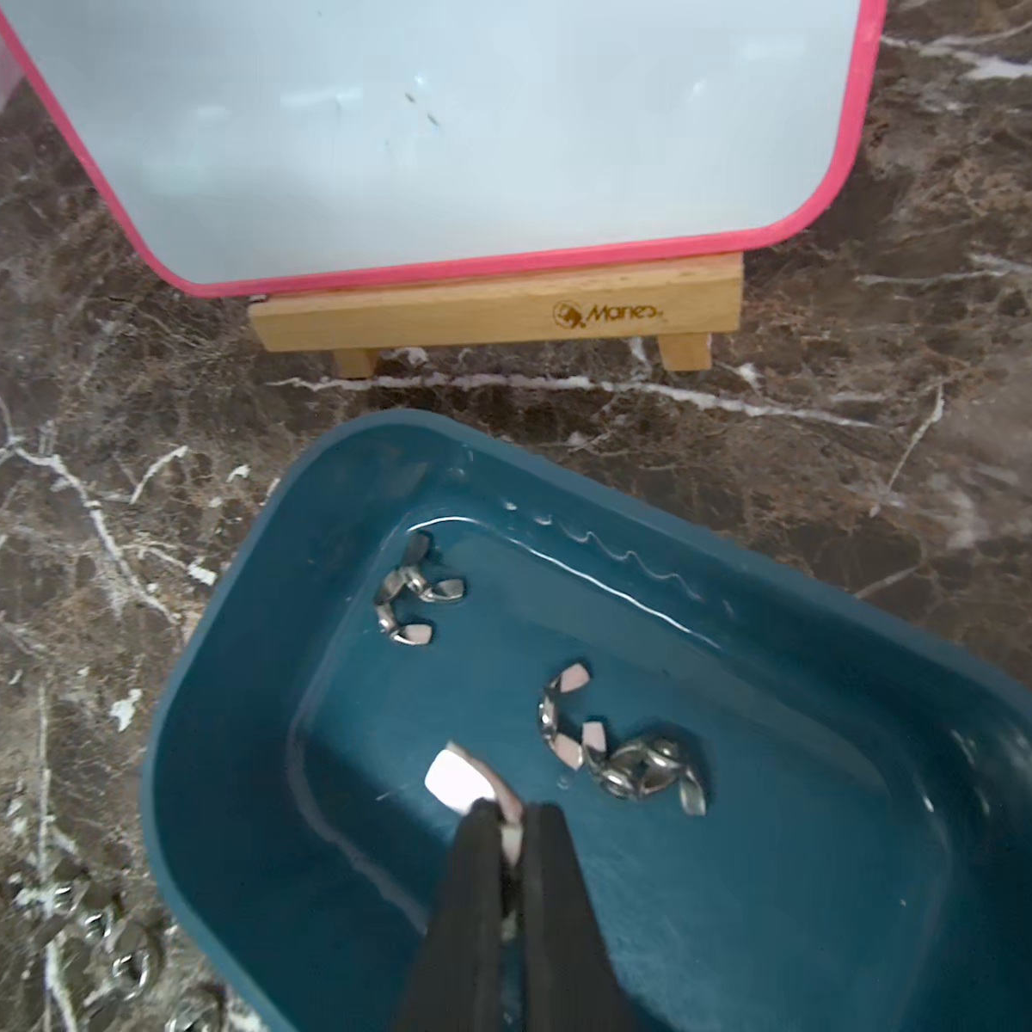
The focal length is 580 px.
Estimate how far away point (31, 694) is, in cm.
30.2
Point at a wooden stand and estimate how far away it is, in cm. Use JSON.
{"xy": [675, 298], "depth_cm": 18.7}
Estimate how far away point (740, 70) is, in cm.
15.9
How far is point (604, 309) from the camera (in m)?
0.196
